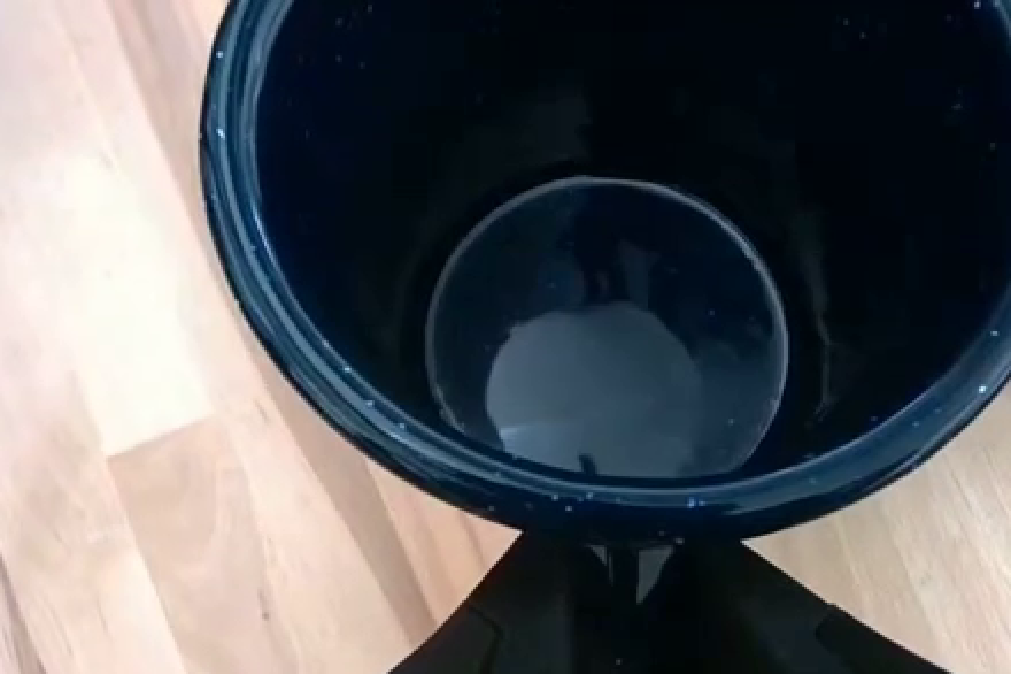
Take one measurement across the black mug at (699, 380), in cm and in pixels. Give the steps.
Physical size ~ 7.1 cm
Edge pixels: (290, 380), (1005, 380)
Size in the image = 1005 - 290 = 715 px
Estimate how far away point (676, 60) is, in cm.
12.0
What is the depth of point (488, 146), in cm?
12.8
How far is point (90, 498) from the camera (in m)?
0.29
